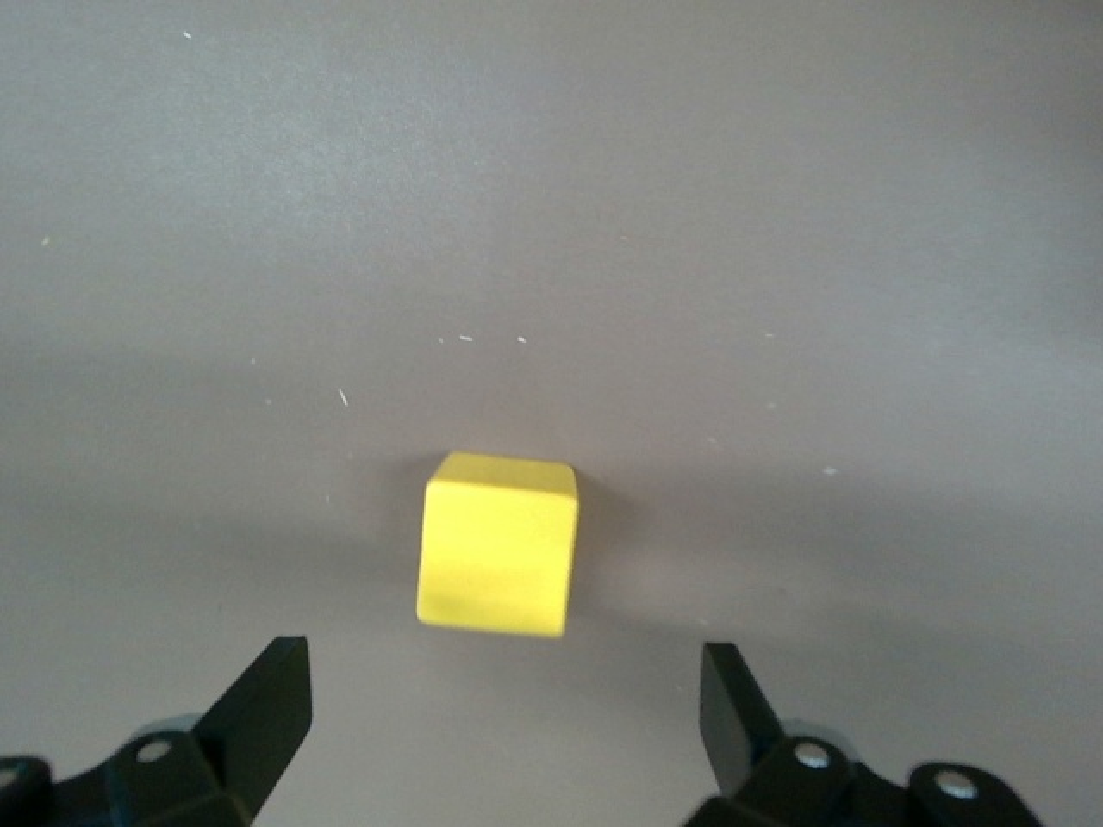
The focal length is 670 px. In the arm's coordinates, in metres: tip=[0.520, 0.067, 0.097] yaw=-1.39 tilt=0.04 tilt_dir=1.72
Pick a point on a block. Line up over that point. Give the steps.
Block: at (497, 543)
Where the gripper would land: (528, 573)
Error right in the image: about -0.010 m
Error up in the image: about 0.010 m
Image right, in the arm's axes = (cos(yaw), sin(yaw)) = (cos(-1.39), sin(-1.39)) = (0.180, -0.984)
Image up, in the arm's axes = (-sin(yaw), cos(yaw)) = (0.984, 0.180)
Move = error right * image right + error up * image up = -0.010 * (0.180, -0.984) + 0.010 * (0.984, 0.180) = (0.008, 0.012) m
New position = tip + move = (0.520, 0.067) + (0.008, 0.012) = (0.528, 0.079) m
Length of the move = sqrt(0.008^2 + 0.012^2) = 0.014 m
Lined up to begin with (within 0.02 m)? 0.014 < 0.02, so yes
